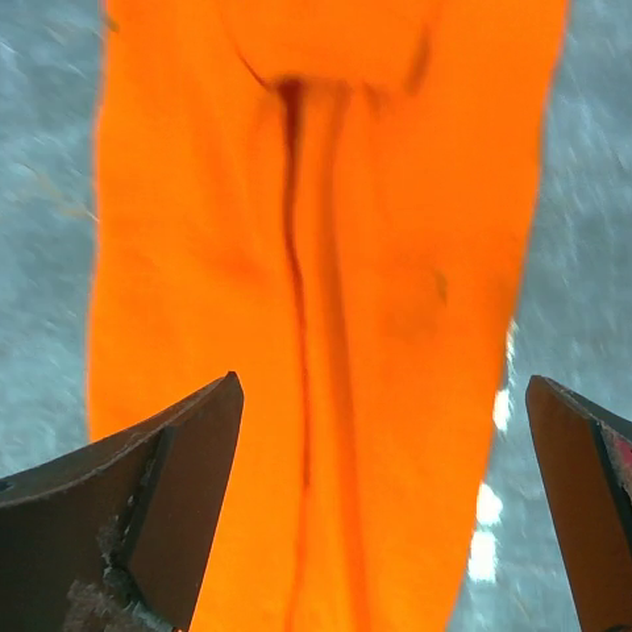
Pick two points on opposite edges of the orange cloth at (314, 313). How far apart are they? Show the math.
True size ≈ 19.9 cm
Opposite edges: (93, 305), (508, 320)
Size in pixels = √((508 − 93)² + (320 − 305)²) = 415 px
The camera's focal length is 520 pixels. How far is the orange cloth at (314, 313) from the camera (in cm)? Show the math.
Distance = focal length × true size ÷ size in pixels = 520 × 19.9 ÷ 415 = 24.9 cm
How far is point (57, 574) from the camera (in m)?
0.068
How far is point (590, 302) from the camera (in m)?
0.238
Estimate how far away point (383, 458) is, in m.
0.241
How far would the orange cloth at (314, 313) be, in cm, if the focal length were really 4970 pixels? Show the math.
Distance = focal length × true size ÷ size in pixels = 4970 × 19.9 ÷ 415 = 238.3 cm
